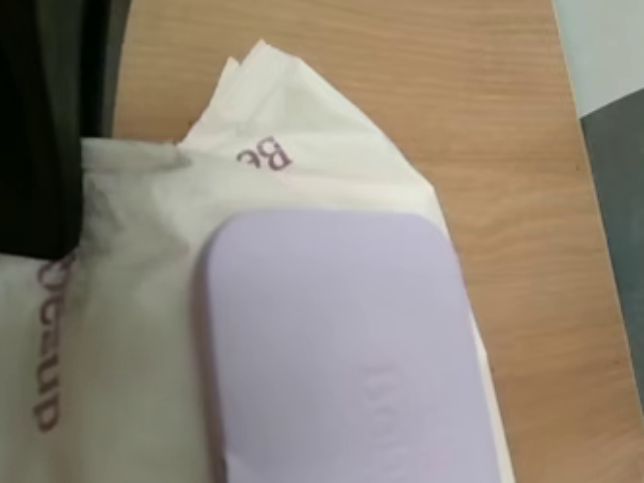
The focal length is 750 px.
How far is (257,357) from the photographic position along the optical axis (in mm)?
123

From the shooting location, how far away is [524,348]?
0.980 ft

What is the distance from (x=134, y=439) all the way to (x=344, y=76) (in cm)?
18.4

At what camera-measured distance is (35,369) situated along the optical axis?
0.436ft

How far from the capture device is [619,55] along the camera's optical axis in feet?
1.157

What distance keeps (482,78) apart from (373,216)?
0.196 metres

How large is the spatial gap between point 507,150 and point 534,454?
0.127 m

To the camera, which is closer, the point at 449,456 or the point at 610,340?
the point at 449,456

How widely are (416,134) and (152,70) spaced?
0.348 ft

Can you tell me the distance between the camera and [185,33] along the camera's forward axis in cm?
23.9

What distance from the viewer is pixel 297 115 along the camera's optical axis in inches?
7.34

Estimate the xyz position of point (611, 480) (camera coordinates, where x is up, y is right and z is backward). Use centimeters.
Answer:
(-10.3, 12.5, -31.2)

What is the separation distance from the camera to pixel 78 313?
13.0cm

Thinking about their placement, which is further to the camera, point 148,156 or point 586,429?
point 586,429

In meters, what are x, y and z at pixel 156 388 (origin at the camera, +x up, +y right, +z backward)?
(-0.024, -0.027, -0.121)

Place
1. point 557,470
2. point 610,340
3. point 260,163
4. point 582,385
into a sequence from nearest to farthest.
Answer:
point 260,163, point 557,470, point 582,385, point 610,340

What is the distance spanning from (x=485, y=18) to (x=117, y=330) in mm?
262

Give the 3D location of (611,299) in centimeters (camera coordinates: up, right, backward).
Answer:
(-2.7, 13.4, -34.5)

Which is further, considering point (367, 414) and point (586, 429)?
point (586, 429)

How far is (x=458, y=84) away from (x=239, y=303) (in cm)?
21.6

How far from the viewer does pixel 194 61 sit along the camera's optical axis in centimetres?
23.8

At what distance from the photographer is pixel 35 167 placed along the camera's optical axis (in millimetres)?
122

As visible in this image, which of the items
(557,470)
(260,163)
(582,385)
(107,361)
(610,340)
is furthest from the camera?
(610,340)
